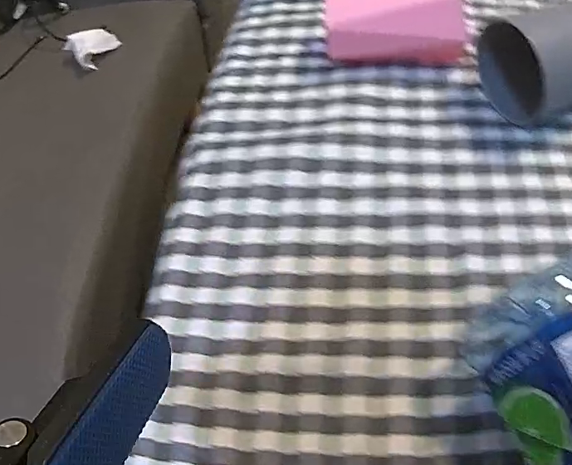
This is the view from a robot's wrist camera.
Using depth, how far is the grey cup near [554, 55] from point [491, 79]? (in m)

0.065 metres

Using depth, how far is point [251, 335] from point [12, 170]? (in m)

0.565 metres

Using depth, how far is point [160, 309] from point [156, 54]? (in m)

0.597 metres

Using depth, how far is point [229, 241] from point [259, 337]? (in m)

0.061 metres

